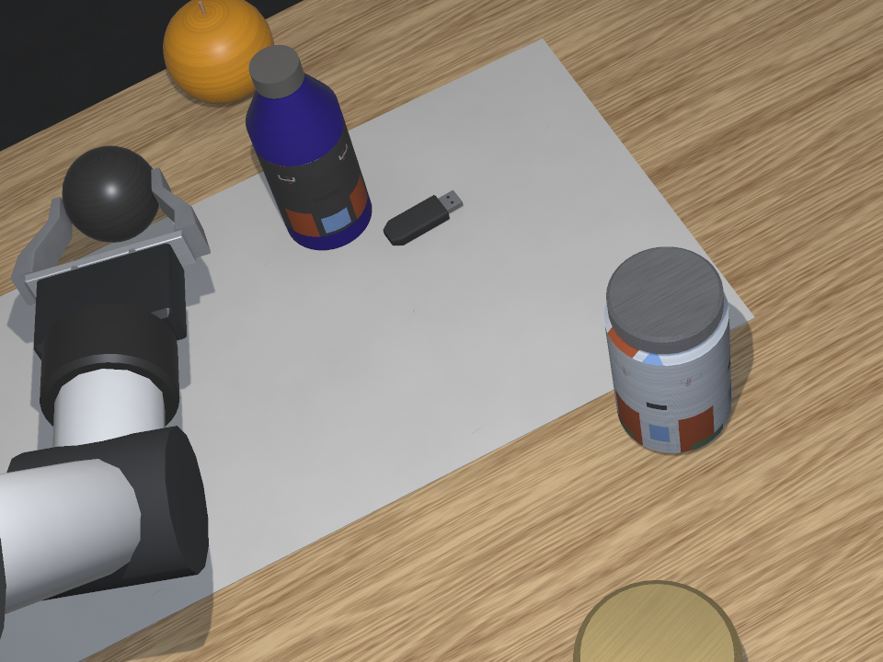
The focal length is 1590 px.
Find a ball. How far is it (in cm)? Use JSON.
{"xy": [109, 194], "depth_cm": 90.5}
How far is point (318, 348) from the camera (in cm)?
97.8
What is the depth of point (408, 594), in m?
0.877
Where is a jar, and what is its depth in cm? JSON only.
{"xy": [669, 348], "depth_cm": 80.6}
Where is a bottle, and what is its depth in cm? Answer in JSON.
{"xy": [305, 152], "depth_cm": 94.0}
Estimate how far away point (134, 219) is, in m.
0.916
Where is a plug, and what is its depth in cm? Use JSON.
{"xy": [421, 218], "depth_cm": 100.9}
